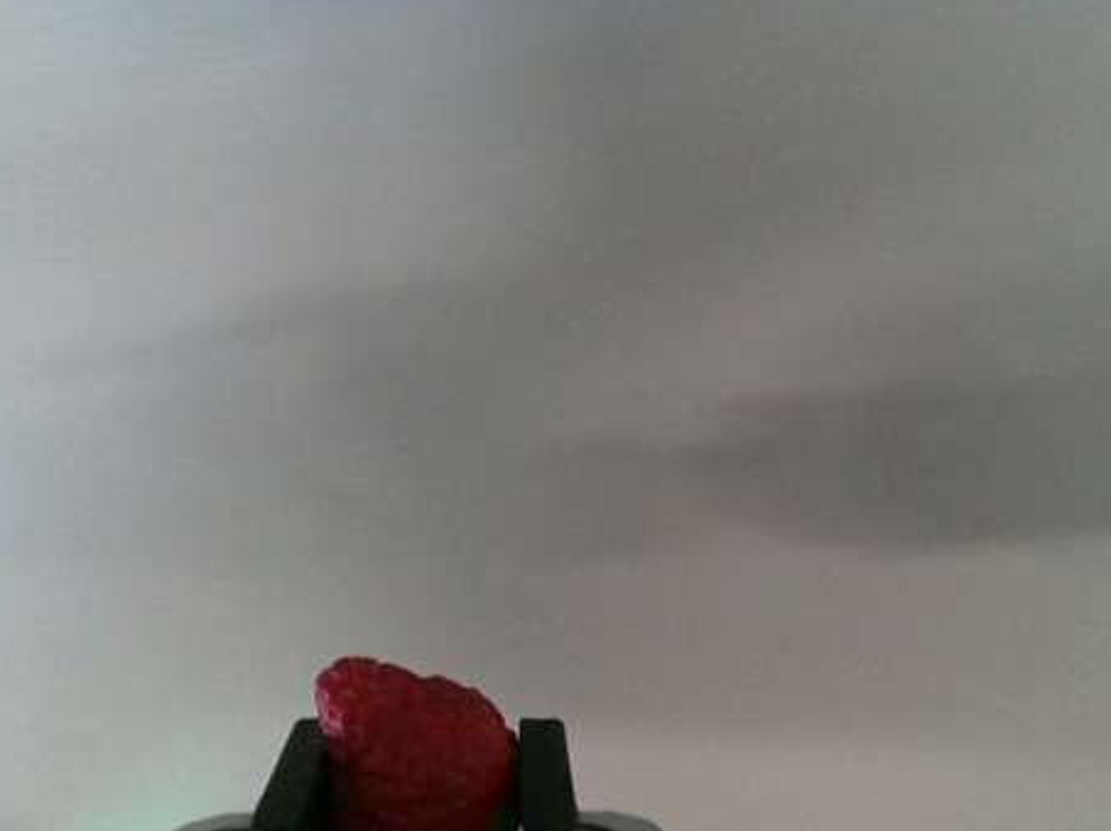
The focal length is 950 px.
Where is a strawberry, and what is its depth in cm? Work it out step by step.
Location: (423, 751)
Edges: (334, 784), (515, 754)
Size in the image = √((515 - 334)² + (784 - 754)²) = 183 px
Real size ≈ 2.8 cm
Depth = focal length × real size / size in the image = 950 × 2.8 / 183 = 14.5 cm
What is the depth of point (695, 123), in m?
0.158
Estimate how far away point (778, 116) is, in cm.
15.3
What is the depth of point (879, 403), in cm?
17.6
